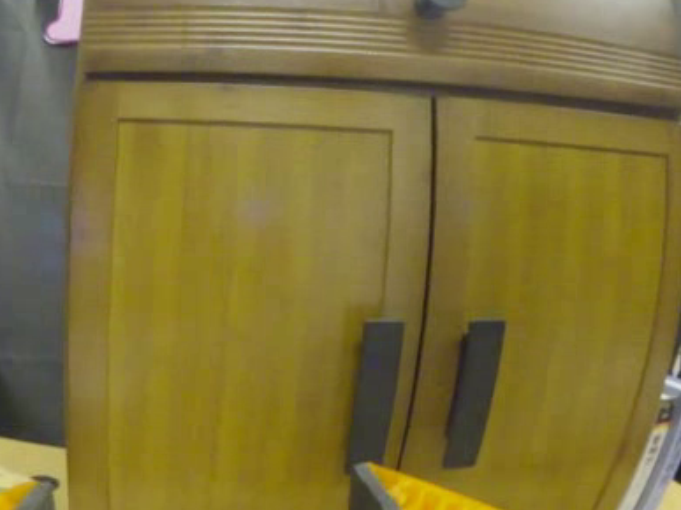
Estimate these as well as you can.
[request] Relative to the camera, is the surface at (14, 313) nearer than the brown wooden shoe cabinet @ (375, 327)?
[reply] no
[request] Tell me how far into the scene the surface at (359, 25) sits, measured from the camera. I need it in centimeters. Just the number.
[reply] 47.7
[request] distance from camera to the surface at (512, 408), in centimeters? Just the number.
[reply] 51.7
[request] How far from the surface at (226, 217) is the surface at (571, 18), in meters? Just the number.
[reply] 0.427
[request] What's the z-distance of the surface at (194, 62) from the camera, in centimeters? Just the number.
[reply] 45.3
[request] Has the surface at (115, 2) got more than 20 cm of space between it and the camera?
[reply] yes
